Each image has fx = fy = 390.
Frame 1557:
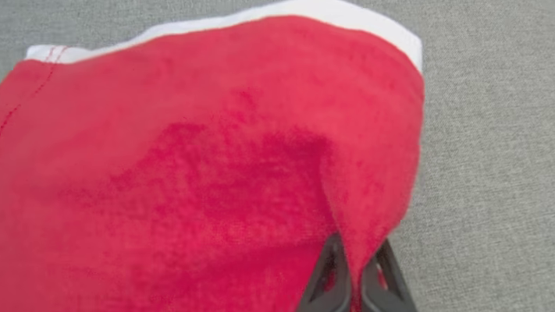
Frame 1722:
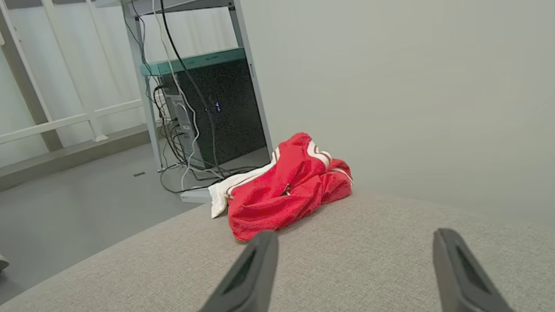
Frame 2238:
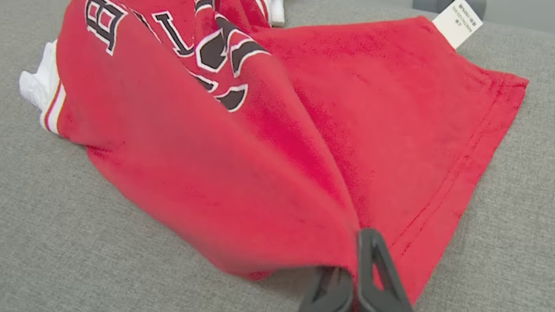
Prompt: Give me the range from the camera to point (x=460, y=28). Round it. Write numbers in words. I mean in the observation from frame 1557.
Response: eighteen centimetres

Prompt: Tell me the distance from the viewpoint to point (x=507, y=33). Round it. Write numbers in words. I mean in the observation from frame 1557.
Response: eighteen centimetres

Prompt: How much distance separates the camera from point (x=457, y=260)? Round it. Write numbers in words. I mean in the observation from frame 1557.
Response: thirteen centimetres

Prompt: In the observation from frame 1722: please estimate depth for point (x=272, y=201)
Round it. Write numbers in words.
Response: forty-four centimetres

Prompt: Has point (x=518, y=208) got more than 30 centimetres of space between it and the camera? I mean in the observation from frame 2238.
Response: no

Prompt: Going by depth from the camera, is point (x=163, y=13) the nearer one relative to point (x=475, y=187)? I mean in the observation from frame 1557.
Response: no

